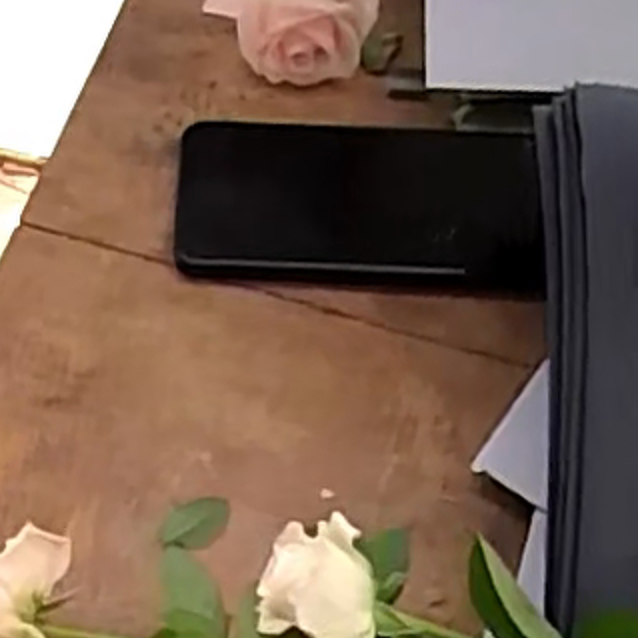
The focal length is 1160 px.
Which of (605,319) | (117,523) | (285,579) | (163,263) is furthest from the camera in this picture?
(163,263)

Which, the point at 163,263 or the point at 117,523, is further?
the point at 163,263

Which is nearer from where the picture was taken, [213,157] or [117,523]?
[117,523]

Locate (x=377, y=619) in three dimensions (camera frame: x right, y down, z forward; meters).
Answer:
(0.016, 0.086, 0.333)

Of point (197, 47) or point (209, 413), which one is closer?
point (209, 413)

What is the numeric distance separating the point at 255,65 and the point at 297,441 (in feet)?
0.581

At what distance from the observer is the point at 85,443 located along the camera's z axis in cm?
42.6

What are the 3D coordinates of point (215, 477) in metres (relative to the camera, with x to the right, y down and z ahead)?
(-0.039, 0.058, 0.425)

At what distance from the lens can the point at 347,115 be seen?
0.513 meters

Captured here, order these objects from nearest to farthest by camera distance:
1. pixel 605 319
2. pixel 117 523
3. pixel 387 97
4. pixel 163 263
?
pixel 605 319
pixel 117 523
pixel 163 263
pixel 387 97

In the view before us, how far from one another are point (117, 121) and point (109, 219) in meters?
0.060

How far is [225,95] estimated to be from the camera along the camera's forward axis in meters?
0.512

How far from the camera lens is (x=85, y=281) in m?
0.460

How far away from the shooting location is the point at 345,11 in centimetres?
50.2

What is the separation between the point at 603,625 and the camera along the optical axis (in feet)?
1.093

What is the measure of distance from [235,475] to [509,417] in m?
0.103

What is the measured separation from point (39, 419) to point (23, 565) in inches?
3.47

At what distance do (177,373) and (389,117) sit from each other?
0.155 m

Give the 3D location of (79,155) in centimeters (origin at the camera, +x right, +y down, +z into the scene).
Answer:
(-10.3, -7.0, 49.1)

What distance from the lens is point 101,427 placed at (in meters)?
0.429

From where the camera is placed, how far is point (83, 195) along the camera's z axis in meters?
0.476

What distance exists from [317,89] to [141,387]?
0.537ft

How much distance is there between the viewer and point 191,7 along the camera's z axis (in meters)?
0.530
